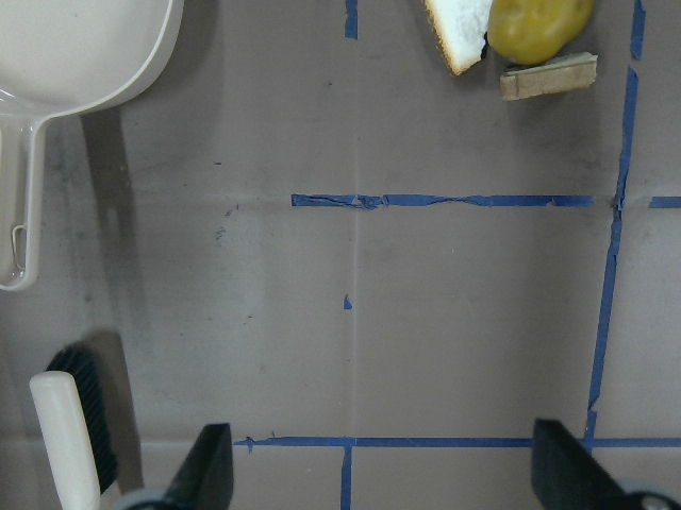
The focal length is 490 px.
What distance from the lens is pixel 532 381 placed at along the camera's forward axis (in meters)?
0.47

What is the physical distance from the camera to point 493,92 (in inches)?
16.50

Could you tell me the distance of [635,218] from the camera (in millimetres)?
439

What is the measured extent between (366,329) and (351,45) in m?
0.25

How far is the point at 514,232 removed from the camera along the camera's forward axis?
443 mm

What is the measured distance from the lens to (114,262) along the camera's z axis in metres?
0.45

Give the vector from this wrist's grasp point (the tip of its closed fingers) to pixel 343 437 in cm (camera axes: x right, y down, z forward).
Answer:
(-1.1, 12.2, 32.8)

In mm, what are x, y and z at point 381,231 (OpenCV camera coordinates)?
(35, -22, 444)

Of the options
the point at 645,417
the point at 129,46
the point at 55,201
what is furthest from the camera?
the point at 645,417

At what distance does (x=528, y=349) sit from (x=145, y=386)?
1.209ft

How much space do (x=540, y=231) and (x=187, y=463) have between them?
0.39 meters

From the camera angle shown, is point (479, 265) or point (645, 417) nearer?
point (479, 265)

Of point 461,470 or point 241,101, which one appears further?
point 461,470

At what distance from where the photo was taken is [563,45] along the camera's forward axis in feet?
1.22

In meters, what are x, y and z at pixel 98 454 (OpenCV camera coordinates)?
(-0.236, 0.192, 0.476)

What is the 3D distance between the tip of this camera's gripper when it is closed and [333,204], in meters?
0.30

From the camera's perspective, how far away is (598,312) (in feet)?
1.50

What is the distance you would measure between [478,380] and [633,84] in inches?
11.62

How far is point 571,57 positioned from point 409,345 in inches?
10.87

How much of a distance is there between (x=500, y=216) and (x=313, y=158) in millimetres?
173

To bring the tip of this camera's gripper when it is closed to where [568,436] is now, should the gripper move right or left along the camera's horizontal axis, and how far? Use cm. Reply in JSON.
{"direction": "right", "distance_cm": 4.9}

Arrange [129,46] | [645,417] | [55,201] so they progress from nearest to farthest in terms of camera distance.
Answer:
[129,46] → [55,201] → [645,417]

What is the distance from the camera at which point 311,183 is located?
0.44 metres

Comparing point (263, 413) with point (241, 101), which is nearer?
point (241, 101)

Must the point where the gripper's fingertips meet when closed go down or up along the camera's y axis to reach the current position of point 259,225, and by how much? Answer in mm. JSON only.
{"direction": "up", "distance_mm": 84}

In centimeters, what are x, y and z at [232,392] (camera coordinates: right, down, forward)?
(-10.7, 13.3, 48.0)

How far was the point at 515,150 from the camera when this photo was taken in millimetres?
428
